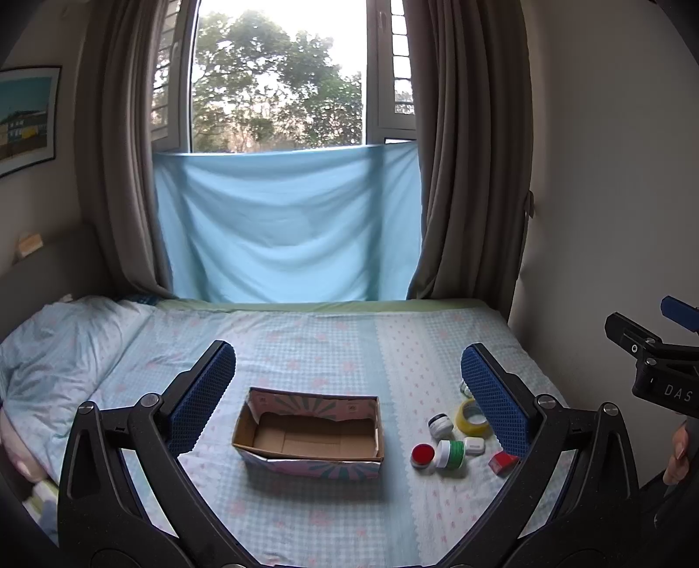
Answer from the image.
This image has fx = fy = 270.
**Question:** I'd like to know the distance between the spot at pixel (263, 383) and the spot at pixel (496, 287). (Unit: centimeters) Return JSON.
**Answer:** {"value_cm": 104.3}

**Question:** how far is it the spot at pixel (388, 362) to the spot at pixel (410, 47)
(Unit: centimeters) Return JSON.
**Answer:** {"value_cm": 114.4}

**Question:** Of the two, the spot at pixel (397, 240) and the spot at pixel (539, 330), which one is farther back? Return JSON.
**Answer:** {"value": "spot at pixel (397, 240)"}

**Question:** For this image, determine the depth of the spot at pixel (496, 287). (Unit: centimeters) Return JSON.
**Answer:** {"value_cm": 110.9}

